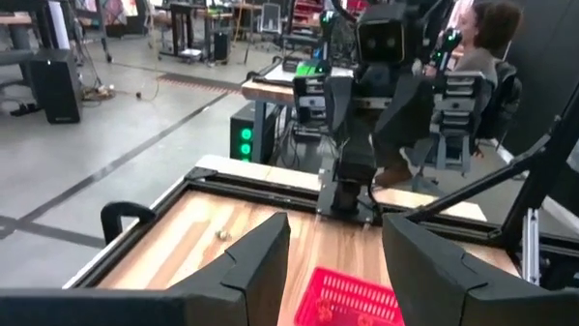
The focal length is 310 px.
Prompt: What's the fingertip-to-target distance if the target is the pink basket at (360, 298), in inches?
Response: 16.4 in

